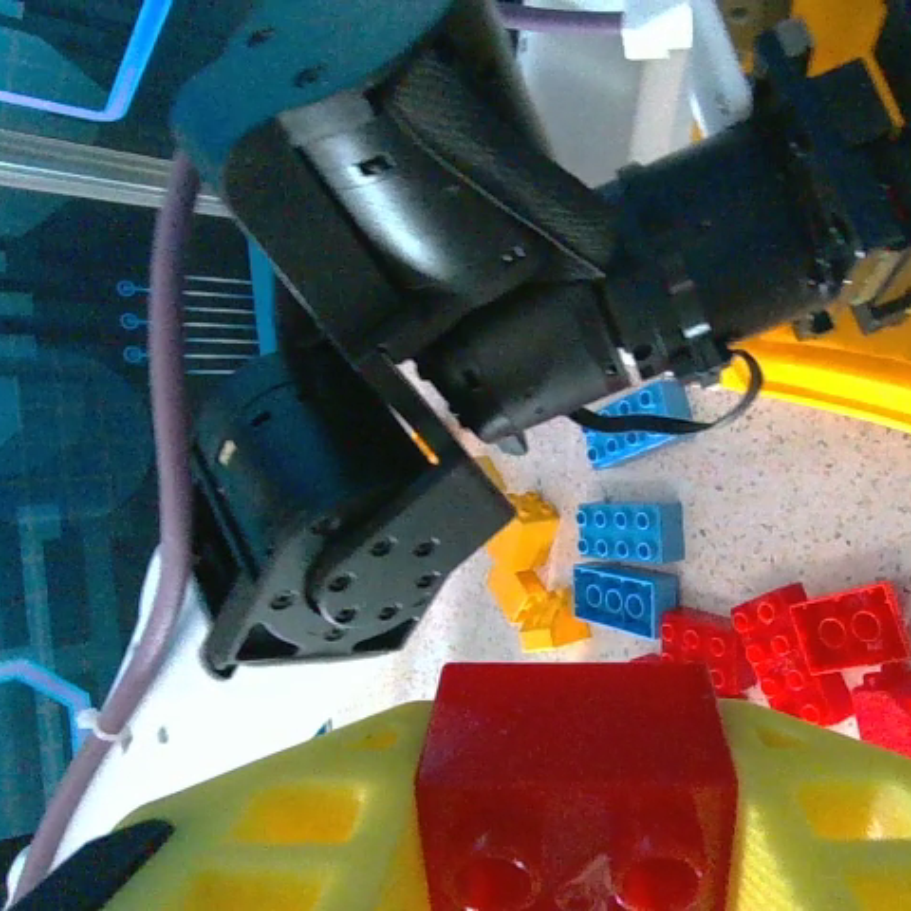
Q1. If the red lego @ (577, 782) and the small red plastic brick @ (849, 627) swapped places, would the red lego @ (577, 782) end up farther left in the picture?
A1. no

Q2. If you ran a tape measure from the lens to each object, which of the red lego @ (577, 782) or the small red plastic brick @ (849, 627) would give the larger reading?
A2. the small red plastic brick

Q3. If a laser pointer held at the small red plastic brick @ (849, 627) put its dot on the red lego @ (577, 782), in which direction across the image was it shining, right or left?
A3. left

